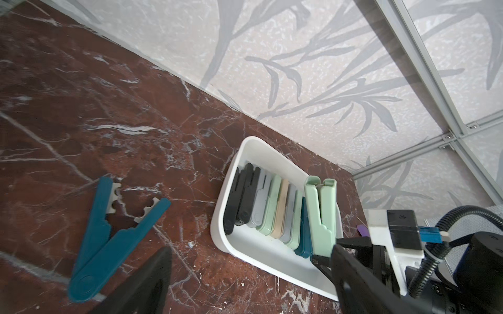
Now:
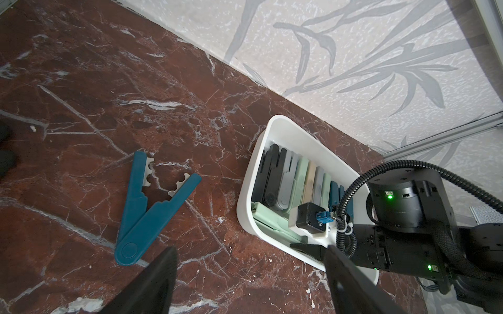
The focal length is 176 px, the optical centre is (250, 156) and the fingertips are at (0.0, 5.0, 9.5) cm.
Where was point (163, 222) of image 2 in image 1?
[128, 250]
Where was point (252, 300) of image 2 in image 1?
out of view
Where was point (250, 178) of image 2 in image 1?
[223, 196]
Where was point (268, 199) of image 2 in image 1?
[242, 216]
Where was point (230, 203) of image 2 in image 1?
[201, 226]
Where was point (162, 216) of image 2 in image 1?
[127, 244]
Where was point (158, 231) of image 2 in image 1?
[120, 261]
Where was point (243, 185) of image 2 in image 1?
[216, 206]
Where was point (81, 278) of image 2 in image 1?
out of view
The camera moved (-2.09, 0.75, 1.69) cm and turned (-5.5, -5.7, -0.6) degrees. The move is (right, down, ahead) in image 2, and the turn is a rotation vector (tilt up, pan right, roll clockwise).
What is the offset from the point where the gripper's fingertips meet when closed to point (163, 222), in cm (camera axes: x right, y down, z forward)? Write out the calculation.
In image 1: (128, 250)
Lens distortion: small
With the camera's turn undone = (128, 250) rotated by (5.5, 5.7, 0.6) degrees = (156, 224)
Shift in x = 156 − 163 = -7 px, too small to triangulate
Estimated depth ≈ 24.3 cm
Right of the camera ≈ -11.9 cm
Down from the camera ≈ 8.5 cm
Offset = (right, down, depth) − fingertips = (-11.9, 8.5, 24.3) − (0.0, 5.0, 9.5) = (-11.9, 3.5, 14.8) cm
Is that point where the fingertips would close? no
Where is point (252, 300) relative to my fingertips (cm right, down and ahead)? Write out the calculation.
In image 1: out of view, so can't triangulate
Estimated depth ≈ 29.3 cm
Right of the camera ≈ 0.3 cm
Down from the camera ≈ 22.6 cm
Offset = (right, down, depth) − fingertips = (0.3, 22.6, 29.3) − (0.0, 5.0, 9.5) = (0.3, 17.6, 19.8) cm
Is that point where the fingertips would close? no
